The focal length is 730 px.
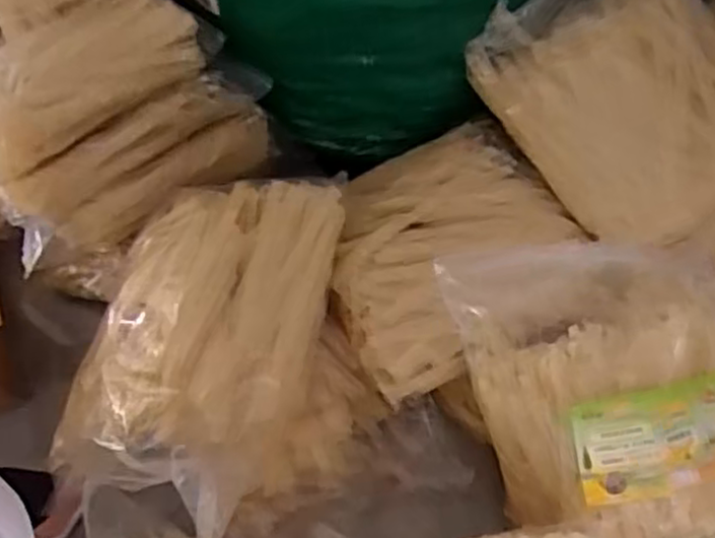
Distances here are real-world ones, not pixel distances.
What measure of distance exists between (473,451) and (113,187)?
0.652 metres

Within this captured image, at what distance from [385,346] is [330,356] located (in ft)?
0.369

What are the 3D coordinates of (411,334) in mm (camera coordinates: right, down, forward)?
(72, 88, 992)

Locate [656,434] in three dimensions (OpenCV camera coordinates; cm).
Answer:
(36.7, 20.4, 90.7)

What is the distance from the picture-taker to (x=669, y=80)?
0.943 meters

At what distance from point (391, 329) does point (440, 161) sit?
0.253 m

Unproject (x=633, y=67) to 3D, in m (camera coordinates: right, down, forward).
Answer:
(0.353, -0.258, 0.942)

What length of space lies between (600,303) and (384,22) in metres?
0.460

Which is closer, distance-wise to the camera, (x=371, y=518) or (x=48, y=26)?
(x=48, y=26)

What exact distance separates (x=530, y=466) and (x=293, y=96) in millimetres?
633

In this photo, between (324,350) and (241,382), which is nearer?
(241,382)

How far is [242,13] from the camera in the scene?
3.407 ft

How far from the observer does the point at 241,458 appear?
942 mm

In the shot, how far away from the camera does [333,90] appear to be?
3.601ft

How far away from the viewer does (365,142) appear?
3.899 feet

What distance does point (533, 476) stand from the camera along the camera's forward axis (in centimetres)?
96.3

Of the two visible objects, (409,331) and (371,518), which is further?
(371,518)

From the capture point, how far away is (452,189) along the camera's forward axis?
3.392 ft

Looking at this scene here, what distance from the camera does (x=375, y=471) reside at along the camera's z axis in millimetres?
1050

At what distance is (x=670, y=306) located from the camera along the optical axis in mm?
948

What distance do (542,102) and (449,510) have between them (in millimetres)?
597
